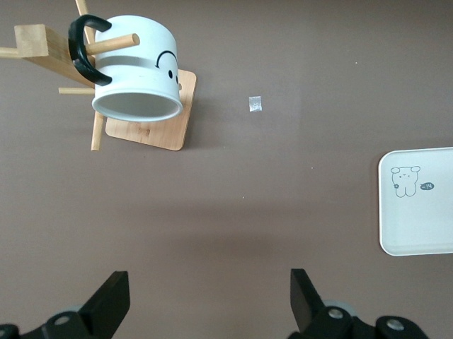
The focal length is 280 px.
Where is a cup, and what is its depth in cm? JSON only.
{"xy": [134, 78], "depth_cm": 26.7}
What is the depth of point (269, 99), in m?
0.56
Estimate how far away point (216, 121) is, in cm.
56.2
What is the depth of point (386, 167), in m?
0.56
